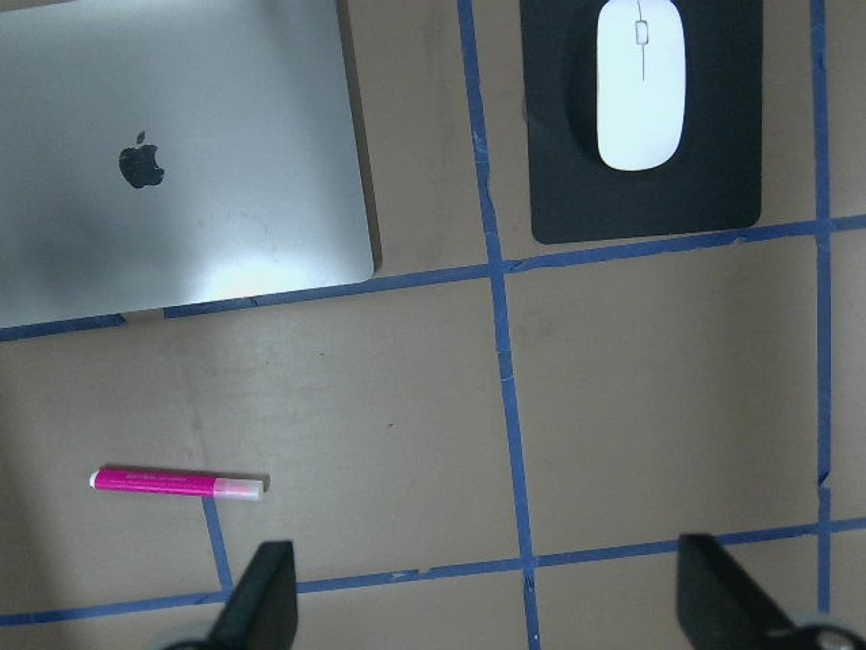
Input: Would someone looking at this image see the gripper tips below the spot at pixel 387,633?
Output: no
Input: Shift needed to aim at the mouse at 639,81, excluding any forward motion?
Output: right: 12.3cm, up: 19.6cm
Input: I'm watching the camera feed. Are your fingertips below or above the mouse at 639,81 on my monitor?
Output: below
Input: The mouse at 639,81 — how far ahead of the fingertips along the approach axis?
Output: 27.5cm
